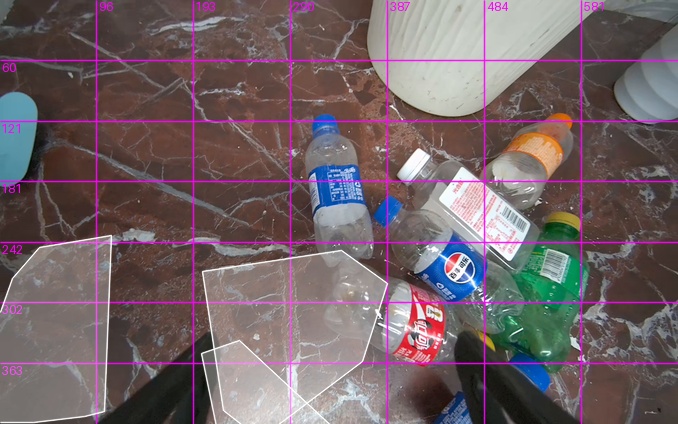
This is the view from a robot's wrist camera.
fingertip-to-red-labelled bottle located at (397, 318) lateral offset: Right by 0.052 m
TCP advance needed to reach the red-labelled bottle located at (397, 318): 0.077 m
